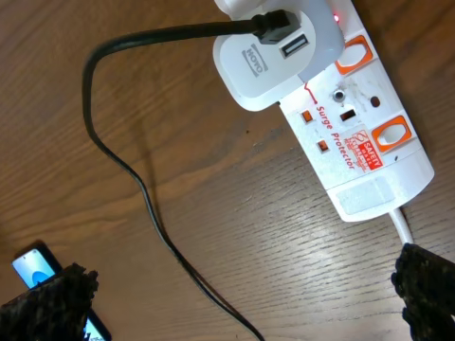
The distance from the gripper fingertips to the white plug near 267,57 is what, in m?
0.120 m from the fingertips.
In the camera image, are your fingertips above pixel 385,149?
No.
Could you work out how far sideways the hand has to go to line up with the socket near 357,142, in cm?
Just about 8.1 cm right.
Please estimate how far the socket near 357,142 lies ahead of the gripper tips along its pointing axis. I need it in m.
It's 0.115 m.
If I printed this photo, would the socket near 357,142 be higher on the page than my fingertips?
Yes.
